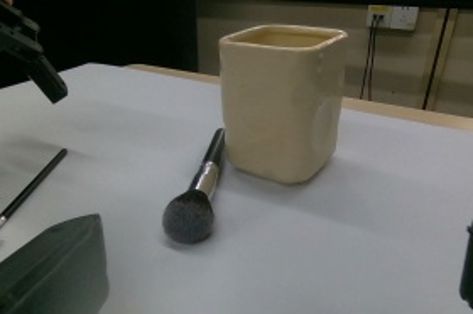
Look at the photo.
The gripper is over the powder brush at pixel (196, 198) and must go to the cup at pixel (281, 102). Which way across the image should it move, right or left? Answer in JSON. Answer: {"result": "right"}
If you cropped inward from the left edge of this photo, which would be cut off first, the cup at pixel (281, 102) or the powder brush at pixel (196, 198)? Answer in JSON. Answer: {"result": "the powder brush"}
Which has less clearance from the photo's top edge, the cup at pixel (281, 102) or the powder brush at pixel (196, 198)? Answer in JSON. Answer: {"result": "the cup"}
